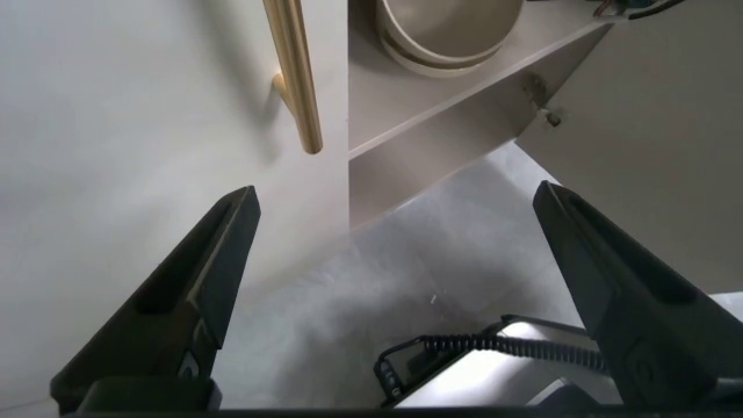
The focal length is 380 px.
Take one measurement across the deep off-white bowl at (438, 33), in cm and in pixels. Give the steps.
Real size ≈ 12.8 cm
Edge pixels: (382, 33), (509, 33)
Size in the image = 509 − 382 = 127 px
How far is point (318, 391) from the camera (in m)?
0.693
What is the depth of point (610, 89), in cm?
51.7
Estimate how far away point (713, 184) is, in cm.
48.1
